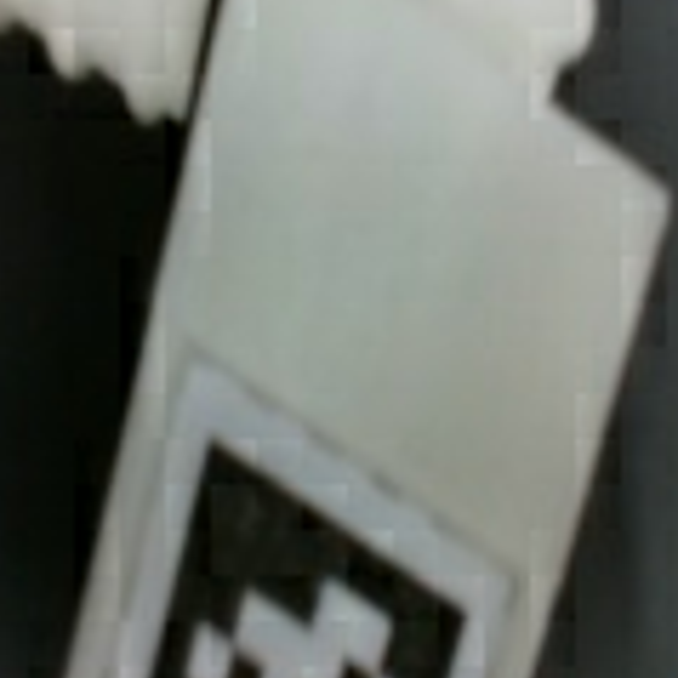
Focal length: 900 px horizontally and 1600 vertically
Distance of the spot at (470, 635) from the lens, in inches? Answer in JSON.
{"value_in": 2.6}

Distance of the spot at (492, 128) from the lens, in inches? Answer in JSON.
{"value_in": 2.4}

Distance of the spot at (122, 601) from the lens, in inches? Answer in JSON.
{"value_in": 2.5}

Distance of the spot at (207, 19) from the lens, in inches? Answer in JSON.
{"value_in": 2.7}

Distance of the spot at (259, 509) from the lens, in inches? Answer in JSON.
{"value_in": 2.5}

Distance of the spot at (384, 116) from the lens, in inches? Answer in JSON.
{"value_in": 2.4}

